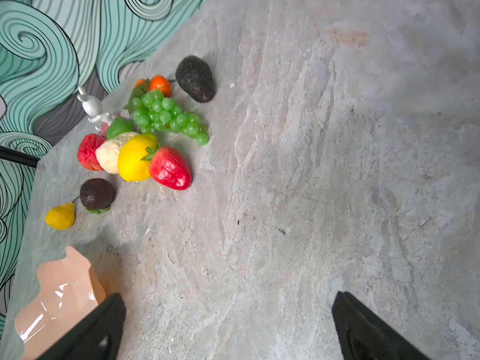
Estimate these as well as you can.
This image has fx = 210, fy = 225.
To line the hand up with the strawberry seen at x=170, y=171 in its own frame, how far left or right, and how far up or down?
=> Left: 3.3 inches, down: 1.8 inches
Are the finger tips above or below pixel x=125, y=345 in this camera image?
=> Above
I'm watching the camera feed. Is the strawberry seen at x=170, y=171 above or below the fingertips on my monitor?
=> Above
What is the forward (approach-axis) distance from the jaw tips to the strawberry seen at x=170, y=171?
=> 9.3 inches
